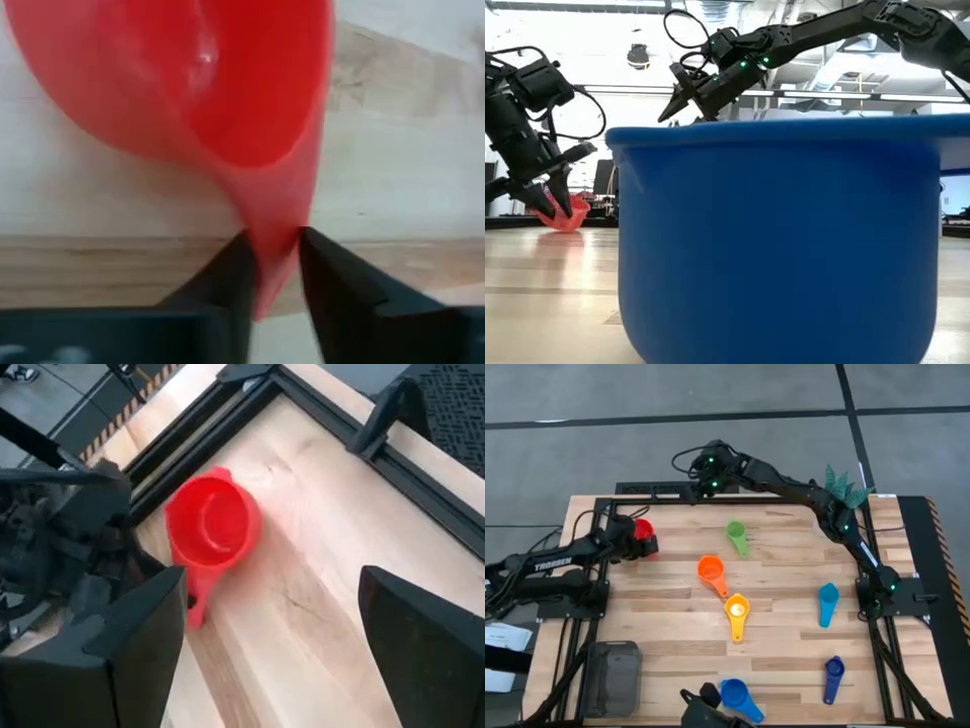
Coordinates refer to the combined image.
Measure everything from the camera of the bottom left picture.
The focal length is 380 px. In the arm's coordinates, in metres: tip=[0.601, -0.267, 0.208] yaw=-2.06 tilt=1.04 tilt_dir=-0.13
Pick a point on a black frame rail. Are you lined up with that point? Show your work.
Black frame rail: at (330, 409)
Going straight down, the gripper lands at: (404, 686)
Error right in the picture ~ -0.007 m
Error up in the picture ~ 0.236 m
Picture right, in the arm's axes = (cos(yaw), sin(yaw)) = (cos(-2.06), sin(-2.06)) = (-0.470, -0.883)
Picture up, in the arm's axes = (-sin(yaw), cos(yaw)) = (0.883, -0.470)
Move = error right * picture right + error up * picture up = -0.007 * (-0.470, -0.883) + 0.236 * (0.883, -0.470) = (0.212, -0.105) m
Goal = tip + move = (0.601, -0.267) + (0.212, -0.105) = (0.813, -0.372) m
Length of the move = sqrt(0.212**2 + (-0.105)**2) = 0.237 m
Lined up (within 0.02 m)? 0.237 >= 0.02, so no
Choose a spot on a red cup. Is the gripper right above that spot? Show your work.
Red cup: at (209, 521)
Going straight down, the gripper lands at: (404, 686)
Error right in the picture ~ -0.136 m
Error up in the picture ~ 0.151 m
Picture right, in the arm's axes = (cos(yaw), sin(yaw)) = (cos(-2.06), sin(-2.06)) = (-0.470, -0.883)
Picture up, in the arm's axes = (-sin(yaw), cos(yaw)) = (0.883, -0.470)
Move = error right * picture right + error up * picture up = -0.136 * (-0.470, -0.883) + 0.151 * (0.883, -0.470) = (0.197, 0.049) m
Goal = tip + move = (0.601, -0.267) + (0.197, 0.049) = (0.798, -0.218) m
Length of the move = sqrt(0.197**2 + 0.049**2) = 0.203 m
Lined up (within 0.02 m)? 0.203 >= 0.02, so no
